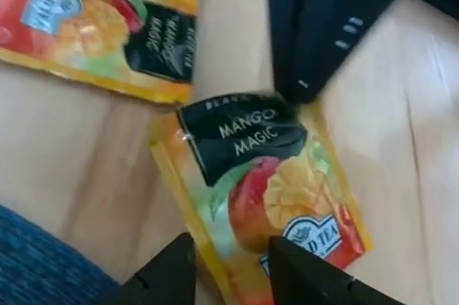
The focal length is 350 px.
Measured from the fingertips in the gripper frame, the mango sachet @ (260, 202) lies 7 mm right, 15 mm up and 3 mm forward.
